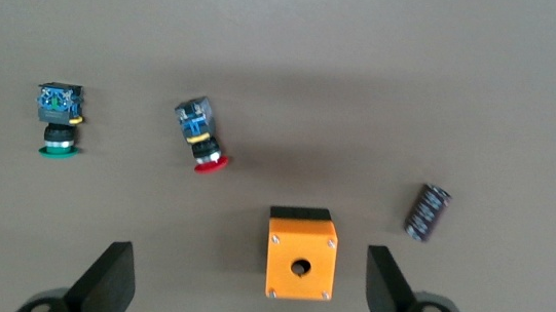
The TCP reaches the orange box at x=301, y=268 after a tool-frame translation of 1.4 inches to the right, 5.6 inches down and 10.0 inches forward.
